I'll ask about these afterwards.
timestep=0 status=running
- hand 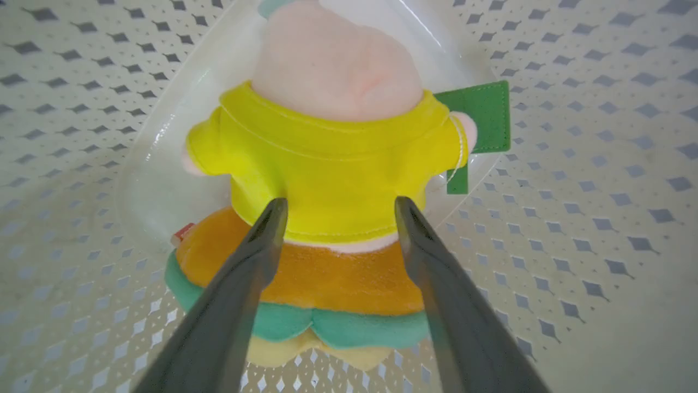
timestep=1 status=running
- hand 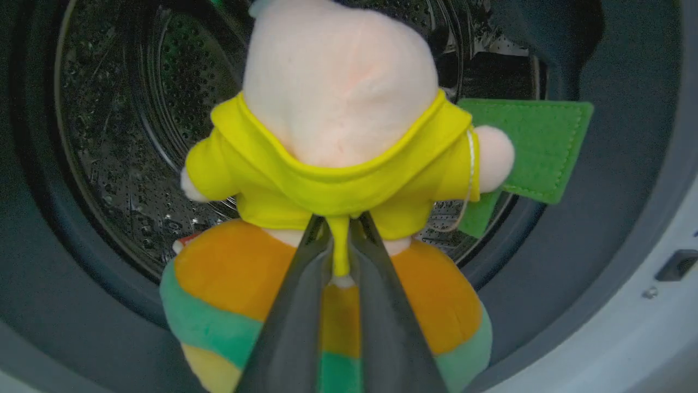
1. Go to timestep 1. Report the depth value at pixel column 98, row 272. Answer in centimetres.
17.5 cm.
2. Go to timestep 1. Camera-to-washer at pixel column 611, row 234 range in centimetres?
12.4 cm.
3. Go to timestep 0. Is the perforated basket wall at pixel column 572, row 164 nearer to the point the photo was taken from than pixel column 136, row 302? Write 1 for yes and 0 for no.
1
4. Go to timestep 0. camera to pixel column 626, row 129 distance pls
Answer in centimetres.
10.2 cm.
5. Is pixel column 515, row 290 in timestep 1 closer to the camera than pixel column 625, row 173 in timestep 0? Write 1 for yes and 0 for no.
0
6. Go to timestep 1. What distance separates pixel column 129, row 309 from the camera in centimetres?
18.4 cm.
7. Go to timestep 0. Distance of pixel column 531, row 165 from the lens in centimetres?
15.0 cm.
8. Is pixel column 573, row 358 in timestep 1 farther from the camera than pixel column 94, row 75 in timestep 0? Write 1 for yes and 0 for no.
1
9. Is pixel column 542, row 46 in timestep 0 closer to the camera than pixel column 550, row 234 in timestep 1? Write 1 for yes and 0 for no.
1
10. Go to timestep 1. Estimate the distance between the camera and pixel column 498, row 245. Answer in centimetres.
18.6 cm.
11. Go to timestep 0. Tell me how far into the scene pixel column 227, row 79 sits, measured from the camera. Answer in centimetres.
16.3 cm.
